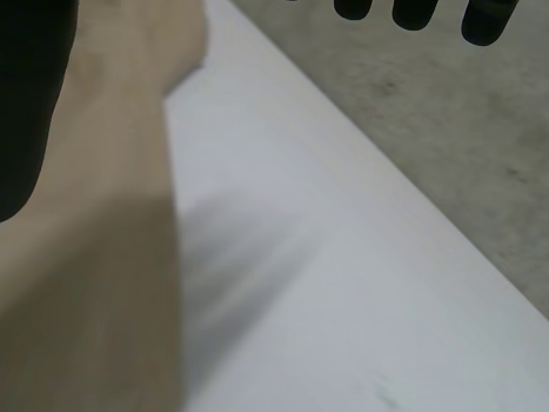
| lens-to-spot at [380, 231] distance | 513mm |
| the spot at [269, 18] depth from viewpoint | 699mm |
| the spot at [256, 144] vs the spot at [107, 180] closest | the spot at [107, 180] |
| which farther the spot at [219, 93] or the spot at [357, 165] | the spot at [357, 165] |
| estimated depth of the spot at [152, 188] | 335mm |
